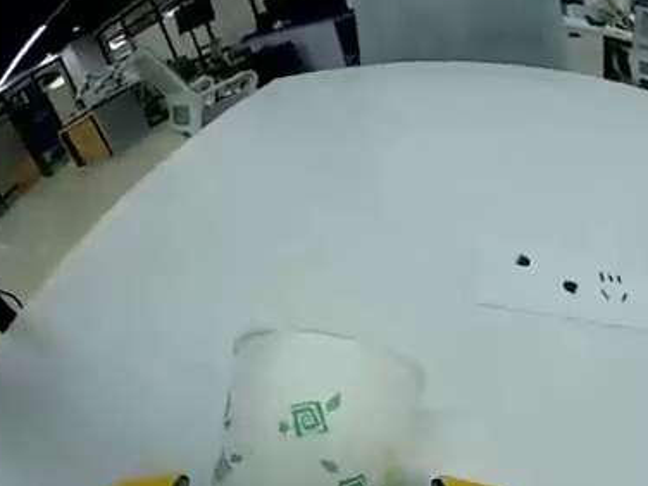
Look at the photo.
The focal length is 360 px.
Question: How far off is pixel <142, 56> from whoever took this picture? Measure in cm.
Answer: 138.4 cm

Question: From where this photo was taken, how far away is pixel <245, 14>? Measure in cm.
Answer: 422.7 cm

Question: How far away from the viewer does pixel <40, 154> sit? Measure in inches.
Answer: 167.6 in

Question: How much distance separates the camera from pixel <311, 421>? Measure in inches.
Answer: 3.4 in

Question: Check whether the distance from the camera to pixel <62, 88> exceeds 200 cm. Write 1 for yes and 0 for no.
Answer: 1

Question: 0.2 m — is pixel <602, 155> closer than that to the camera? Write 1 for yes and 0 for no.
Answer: 0

